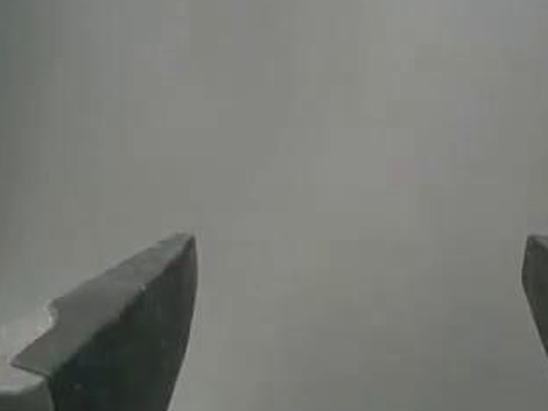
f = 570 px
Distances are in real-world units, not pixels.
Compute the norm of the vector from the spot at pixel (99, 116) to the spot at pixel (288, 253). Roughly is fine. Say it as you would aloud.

eighty-nine millimetres

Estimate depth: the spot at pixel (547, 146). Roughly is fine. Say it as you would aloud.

one hundred eighty millimetres

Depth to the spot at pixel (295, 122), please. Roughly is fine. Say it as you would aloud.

one hundred ninety-eight millimetres

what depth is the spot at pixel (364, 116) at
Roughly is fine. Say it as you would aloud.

one hundred ninety-four millimetres

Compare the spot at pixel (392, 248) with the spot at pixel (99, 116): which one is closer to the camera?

the spot at pixel (392, 248)

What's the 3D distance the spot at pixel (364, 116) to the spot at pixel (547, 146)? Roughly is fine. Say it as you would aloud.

sixty-one millimetres

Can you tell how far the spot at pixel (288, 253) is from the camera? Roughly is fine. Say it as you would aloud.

one hundred eighty-eight millimetres

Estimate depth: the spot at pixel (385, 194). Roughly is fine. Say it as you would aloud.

one hundred eighty-six millimetres

